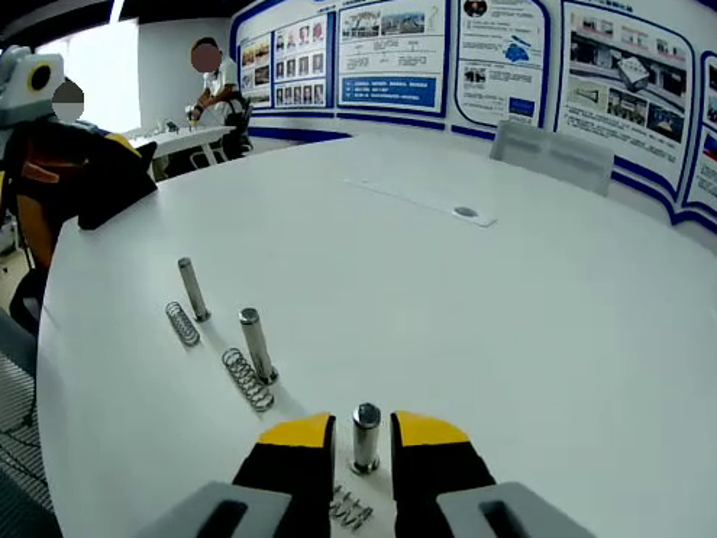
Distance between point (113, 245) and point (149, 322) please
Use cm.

24.9 cm

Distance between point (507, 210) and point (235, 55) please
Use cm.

475.8 cm

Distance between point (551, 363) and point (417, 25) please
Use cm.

254.1 cm

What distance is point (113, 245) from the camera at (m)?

0.368 m

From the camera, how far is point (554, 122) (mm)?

1521 mm

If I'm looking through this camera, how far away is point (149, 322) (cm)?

23.5 cm

